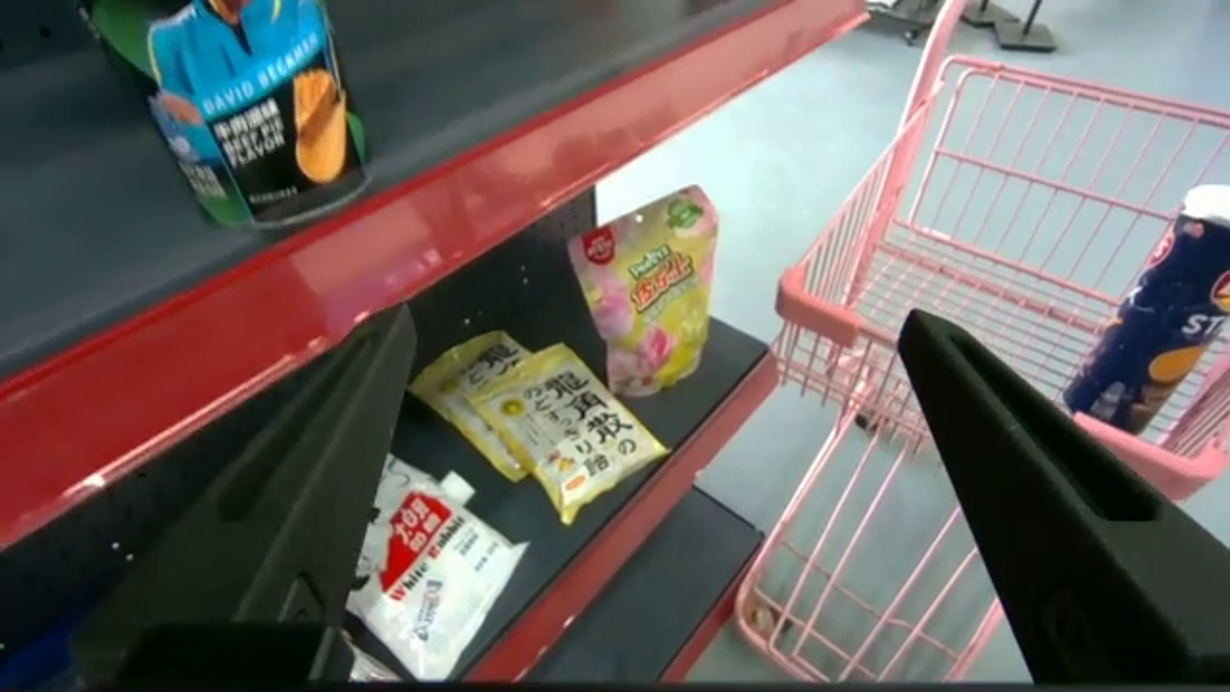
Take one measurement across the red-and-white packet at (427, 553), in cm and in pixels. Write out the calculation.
True size ≈ 14.6 cm
Endpoints: (376, 636), (468, 487)
Apparent size = √((468 − 376)² + (636 − 487)²) = 175 px
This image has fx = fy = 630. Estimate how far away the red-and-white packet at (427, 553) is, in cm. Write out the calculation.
Depth = focal length × true size ÷ apparent size = 630 × 14.6 ÷ 175 = 52.6 cm
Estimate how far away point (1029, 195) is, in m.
1.88
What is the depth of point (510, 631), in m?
0.54
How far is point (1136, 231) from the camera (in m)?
1.79
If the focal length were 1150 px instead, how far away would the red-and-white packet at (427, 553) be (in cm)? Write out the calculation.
Depth = focal length × true size ÷ apparent size = 1150 × 14.6 ÷ 175 = 95.9 cm
